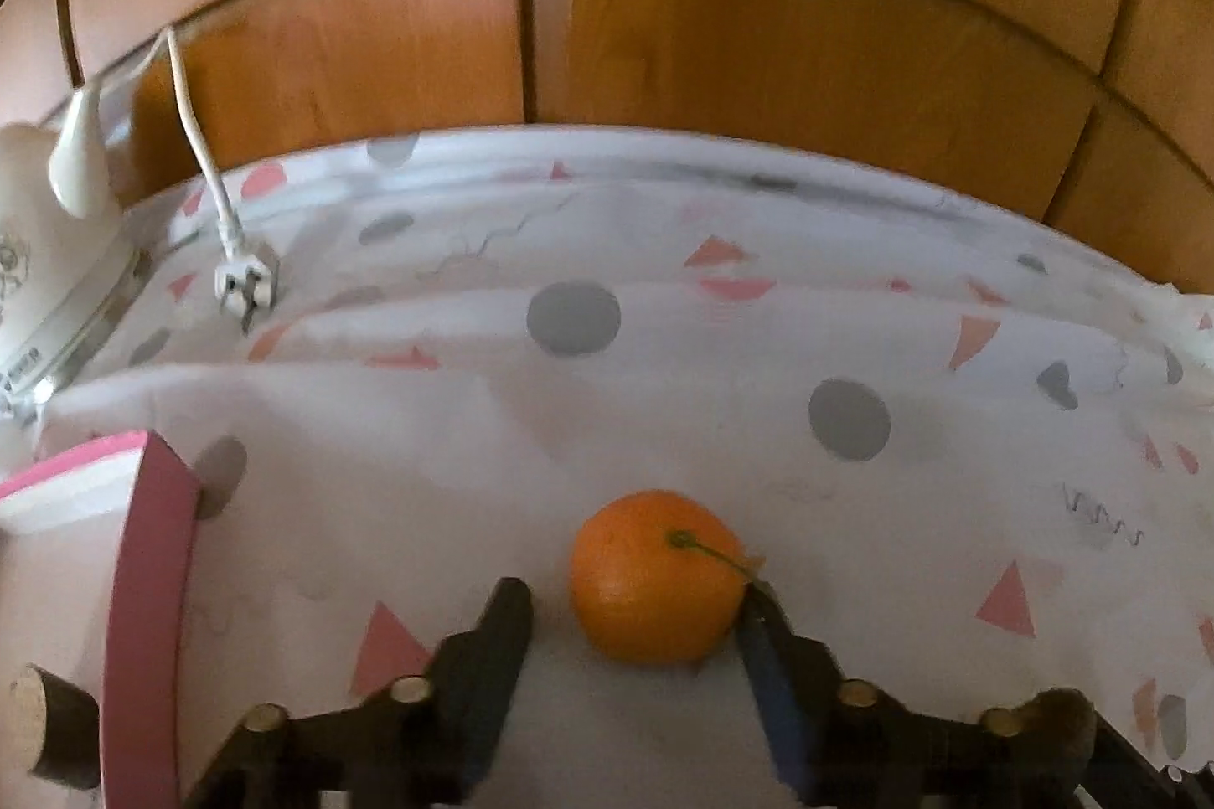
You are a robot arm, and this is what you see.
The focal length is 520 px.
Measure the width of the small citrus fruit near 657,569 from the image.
1.5 inches
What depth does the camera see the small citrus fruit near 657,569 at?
3.9 inches
